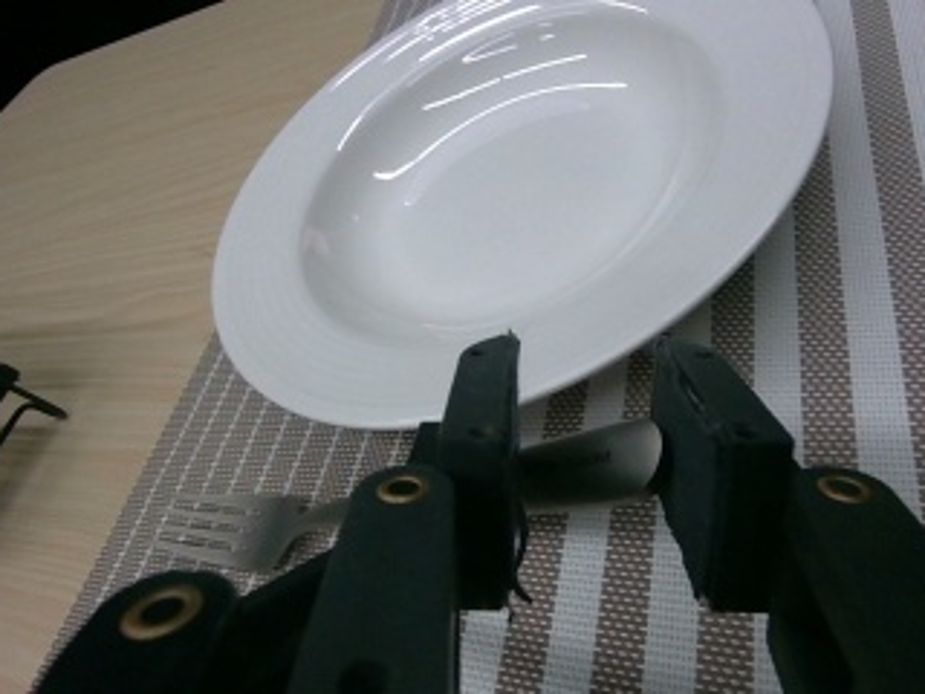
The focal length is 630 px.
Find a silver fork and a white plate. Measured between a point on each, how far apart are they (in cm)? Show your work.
Silver fork: pixel (235, 530), depth ~ 19.8 cm
White plate: pixel (530, 180), depth ~ 23.4 cm
Difference in the image plane ~ 15.2 cm
Depth difference = 23.4 - 19.8 = 3.6 cm
Distance = sqrt(difference in the image plane**2 + depth difference**2) = sqrt(15.2**2 + 3.6**2) = 15.6 cm
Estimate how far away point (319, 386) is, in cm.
17.7
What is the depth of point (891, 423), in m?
0.145
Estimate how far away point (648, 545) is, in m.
0.150
